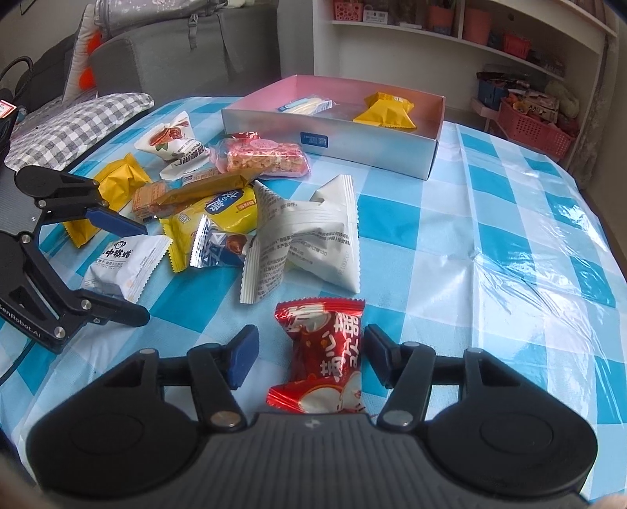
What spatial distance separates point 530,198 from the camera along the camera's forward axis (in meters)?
0.255

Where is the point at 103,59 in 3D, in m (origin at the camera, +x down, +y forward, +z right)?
(-0.485, 0.416, -0.483)

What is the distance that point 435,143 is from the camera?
0.774ft

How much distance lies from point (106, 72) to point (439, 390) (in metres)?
0.822

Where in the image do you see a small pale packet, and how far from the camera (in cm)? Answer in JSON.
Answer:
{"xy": [306, 106], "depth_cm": 35.6}

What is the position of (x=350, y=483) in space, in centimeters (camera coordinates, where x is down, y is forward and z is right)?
(3.6, 3.9, 0.7)

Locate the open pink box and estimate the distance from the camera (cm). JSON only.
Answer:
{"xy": [333, 133], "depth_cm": 27.4}

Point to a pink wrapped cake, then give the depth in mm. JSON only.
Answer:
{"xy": [263, 157], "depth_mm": 243}

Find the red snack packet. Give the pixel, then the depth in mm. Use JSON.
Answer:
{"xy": [327, 358], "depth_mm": 117}

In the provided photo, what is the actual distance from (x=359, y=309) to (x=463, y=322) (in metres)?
0.085

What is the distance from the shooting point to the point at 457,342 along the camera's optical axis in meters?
0.157

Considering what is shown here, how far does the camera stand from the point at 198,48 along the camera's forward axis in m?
0.574

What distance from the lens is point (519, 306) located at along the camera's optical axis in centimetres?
17.0

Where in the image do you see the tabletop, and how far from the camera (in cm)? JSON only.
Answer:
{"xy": [490, 243], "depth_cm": 20.9}

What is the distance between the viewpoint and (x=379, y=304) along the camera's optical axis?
0.177m

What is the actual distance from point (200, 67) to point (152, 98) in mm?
197

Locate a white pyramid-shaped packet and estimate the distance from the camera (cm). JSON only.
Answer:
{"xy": [314, 235], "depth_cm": 16.2}

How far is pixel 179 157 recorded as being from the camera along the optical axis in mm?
277

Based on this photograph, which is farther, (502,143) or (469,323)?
(502,143)

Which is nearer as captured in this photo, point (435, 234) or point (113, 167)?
point (435, 234)

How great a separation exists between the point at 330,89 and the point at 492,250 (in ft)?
1.195

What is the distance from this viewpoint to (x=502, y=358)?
14.7 cm

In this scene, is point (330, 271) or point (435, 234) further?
point (435, 234)
